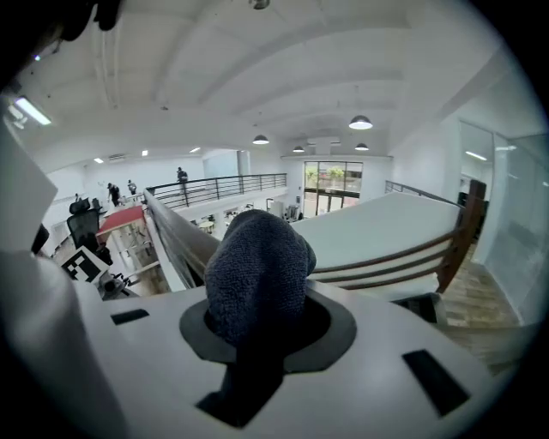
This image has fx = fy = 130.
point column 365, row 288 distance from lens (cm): 132
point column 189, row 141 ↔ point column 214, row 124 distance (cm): 102
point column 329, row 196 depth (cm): 695
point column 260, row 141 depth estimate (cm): 377
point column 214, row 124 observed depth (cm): 358
